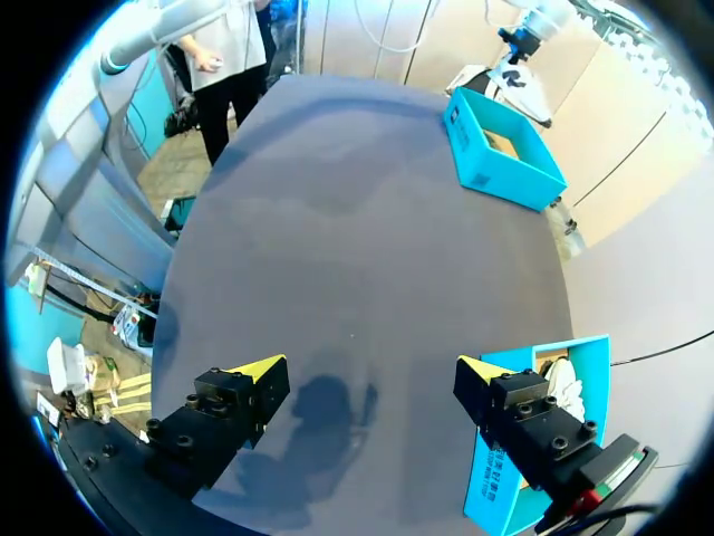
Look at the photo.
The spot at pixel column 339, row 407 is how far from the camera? 0.332 metres
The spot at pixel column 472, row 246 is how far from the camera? 0.481 metres
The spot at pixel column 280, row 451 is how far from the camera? 0.285 metres
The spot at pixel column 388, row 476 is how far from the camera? 0.294 metres
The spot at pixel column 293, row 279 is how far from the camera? 0.395 metres
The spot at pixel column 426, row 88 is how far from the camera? 1.588 metres
